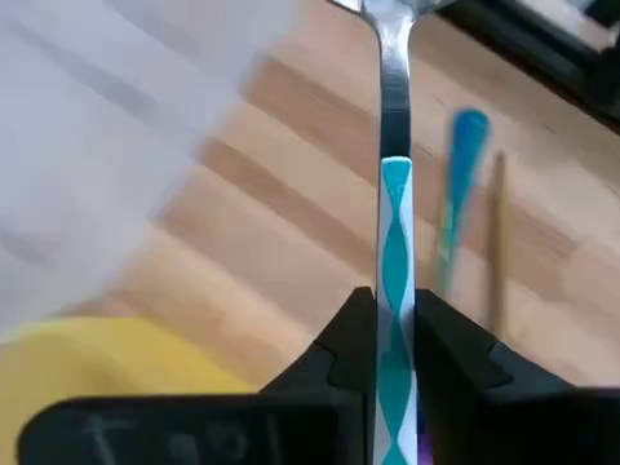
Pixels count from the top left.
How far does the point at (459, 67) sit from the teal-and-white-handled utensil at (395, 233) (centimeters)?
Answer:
Just about 17.1 centimeters.
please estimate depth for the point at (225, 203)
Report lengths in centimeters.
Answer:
The point at (225, 203) sits about 24.4 centimeters away.
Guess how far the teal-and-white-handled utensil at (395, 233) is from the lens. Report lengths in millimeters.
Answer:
Its depth is about 91 millimeters.
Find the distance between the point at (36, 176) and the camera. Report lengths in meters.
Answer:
Around 0.261 meters.
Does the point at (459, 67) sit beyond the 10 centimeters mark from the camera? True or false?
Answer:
True.
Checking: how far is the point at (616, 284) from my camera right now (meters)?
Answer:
0.209 meters, roughly.
